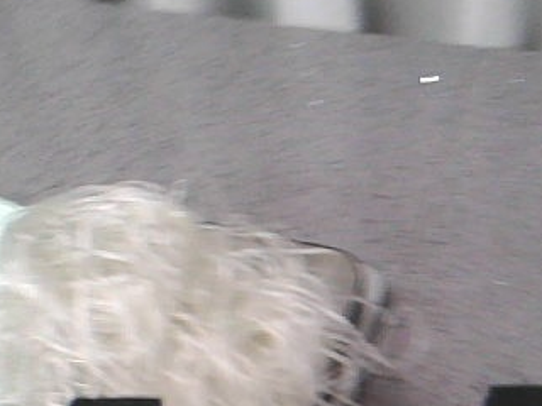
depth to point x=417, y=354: 16.5 inches
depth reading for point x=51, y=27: 26.7 inches
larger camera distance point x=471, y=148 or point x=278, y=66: Point x=278, y=66
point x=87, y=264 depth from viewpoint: 13.7 inches
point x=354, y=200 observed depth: 19.9 inches
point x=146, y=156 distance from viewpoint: 21.7 inches
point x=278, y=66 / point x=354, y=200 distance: 6.2 inches
